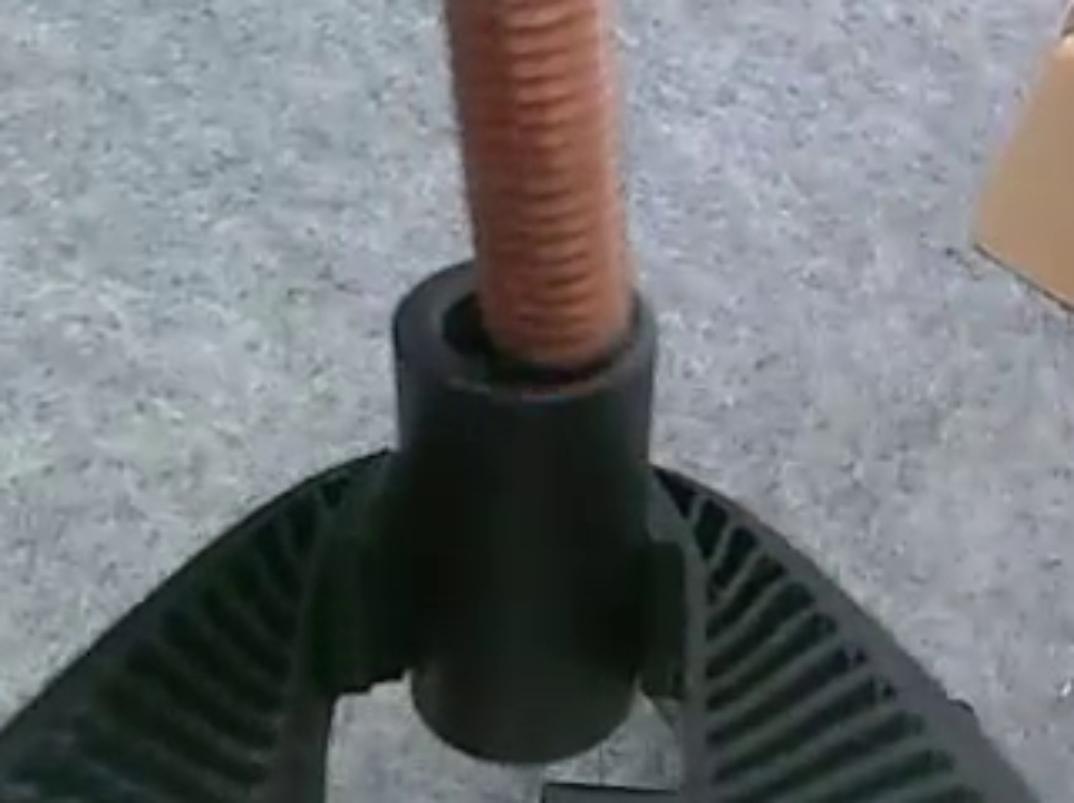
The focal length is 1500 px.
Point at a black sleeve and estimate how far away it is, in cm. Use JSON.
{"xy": [520, 429], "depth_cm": 10.9}
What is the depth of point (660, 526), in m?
0.121
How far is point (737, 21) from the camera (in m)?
0.411
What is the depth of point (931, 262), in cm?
36.2
